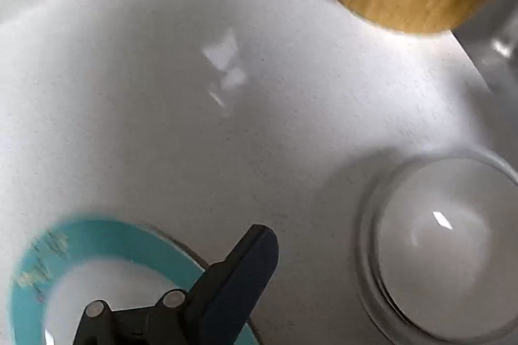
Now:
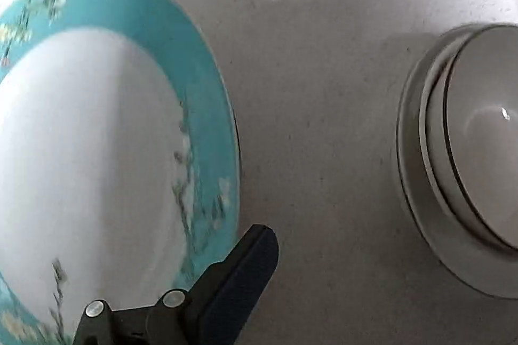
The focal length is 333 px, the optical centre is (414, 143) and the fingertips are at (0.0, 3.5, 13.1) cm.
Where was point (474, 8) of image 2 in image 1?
[395, 111]
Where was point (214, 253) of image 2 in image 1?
out of view
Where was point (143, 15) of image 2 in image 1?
[126, 242]
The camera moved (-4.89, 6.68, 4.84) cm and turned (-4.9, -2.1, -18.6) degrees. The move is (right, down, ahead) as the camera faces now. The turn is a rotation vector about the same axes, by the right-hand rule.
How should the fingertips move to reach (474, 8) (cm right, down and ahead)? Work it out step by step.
Same point in image 1: (395, 111)
Lens distortion: too large to triangulate
Estimated depth ~ 30.3 cm
Right of the camera ~ 5.9 cm
Down from the camera ~ -13.2 cm
Offset = (right, down, depth) - fingertips = (5.9, -13.2, 30.3) - (0.0, 3.5, 13.1) = (5.9, -16.7, 17.2) cm
Would the fingertips close on that exact spot? no
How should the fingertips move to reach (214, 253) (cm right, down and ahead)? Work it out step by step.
Same point in image 1: out of view, so can't triangulate
Estimated depth ~ 13.1 cm
Right of the camera ~ -9.5 cm
Down from the camera ~ 5.2 cm
Offset = (right, down, depth) - fingertips = (-9.5, 5.2, 13.1) - (0.0, 3.5, 13.1) = (-9.5, 1.7, 0.0) cm
Would the fingertips close on that exact spot? no
